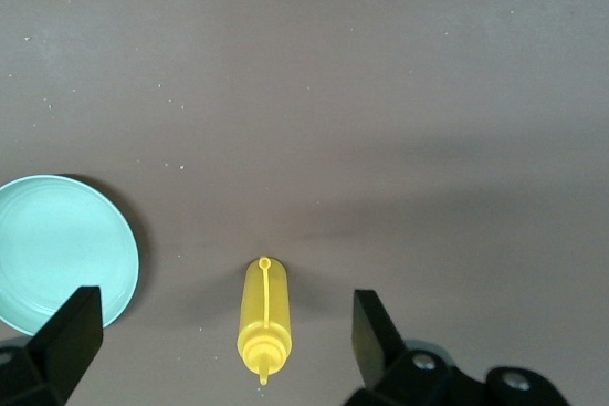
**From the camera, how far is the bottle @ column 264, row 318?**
0.384 meters

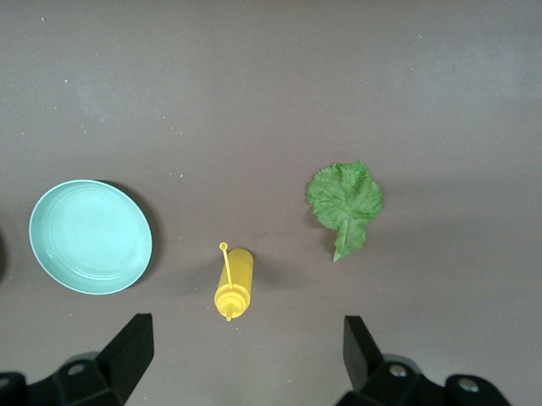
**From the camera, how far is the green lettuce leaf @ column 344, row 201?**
0.539 meters

